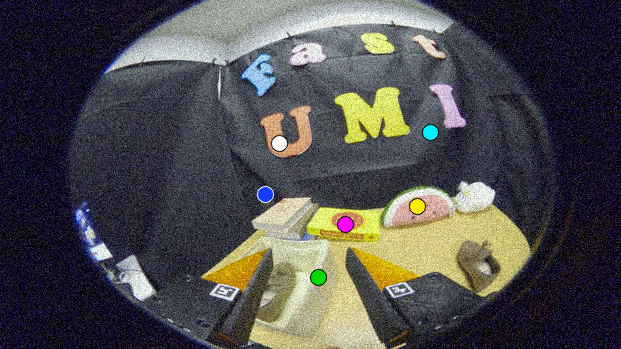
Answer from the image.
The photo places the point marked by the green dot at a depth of 23.6 cm.
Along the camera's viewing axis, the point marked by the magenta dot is 58.2 cm out.
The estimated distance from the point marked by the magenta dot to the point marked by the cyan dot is 71.4 cm.
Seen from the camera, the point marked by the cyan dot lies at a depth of 68.1 cm.
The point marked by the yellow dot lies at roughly 50.7 cm from the camera.
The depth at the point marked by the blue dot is 108.8 cm.
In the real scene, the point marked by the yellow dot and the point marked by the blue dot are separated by 91.9 cm, point to point.
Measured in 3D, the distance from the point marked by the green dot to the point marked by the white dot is 87.4 cm.
